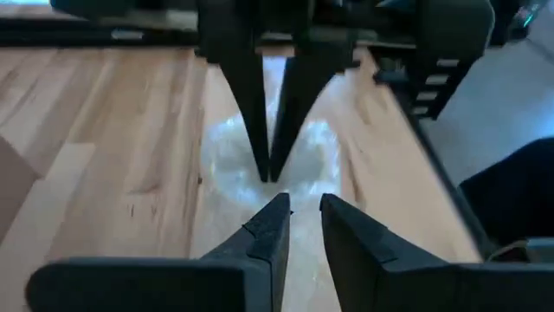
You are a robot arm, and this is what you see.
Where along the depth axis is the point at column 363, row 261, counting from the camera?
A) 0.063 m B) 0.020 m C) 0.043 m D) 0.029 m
A
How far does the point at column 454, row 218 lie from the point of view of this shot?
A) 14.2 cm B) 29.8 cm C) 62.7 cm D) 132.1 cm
B
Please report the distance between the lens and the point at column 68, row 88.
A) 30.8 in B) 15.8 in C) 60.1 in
B
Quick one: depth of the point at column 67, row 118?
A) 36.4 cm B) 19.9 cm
A
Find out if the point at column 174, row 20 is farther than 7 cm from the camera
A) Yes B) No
A
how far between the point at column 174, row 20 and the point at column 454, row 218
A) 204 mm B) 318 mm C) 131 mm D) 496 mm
B
